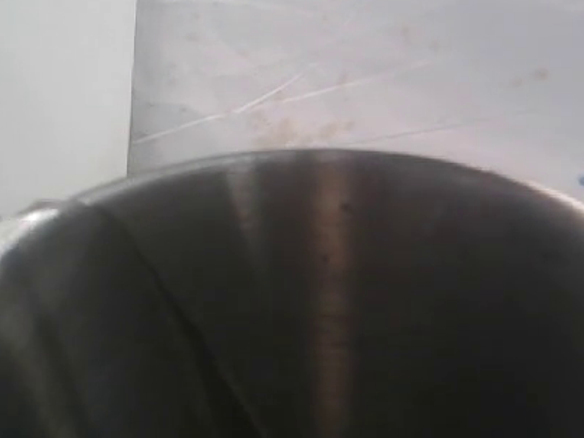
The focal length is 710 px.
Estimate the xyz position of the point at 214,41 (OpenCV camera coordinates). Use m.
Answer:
(-0.070, -0.160, 0.644)

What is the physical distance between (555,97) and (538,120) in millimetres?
22

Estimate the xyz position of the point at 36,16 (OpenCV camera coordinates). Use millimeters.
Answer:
(-170, -135, 480)

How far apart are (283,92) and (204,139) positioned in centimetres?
7.7

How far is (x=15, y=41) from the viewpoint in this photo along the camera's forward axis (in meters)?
0.449

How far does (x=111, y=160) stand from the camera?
0.538 m

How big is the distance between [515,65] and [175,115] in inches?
11.07

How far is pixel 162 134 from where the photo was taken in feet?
2.009

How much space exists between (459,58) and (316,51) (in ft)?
0.394

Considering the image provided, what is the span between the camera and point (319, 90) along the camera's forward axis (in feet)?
1.918

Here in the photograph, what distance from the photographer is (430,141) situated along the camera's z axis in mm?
533

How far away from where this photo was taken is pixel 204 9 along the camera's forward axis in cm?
66.6

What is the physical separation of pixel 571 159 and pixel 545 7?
13.3 cm

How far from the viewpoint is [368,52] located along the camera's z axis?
1.927 feet

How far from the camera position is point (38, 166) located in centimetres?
44.3

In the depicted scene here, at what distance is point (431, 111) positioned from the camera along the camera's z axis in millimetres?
544

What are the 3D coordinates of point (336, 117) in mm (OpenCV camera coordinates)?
(36, -81, 568)
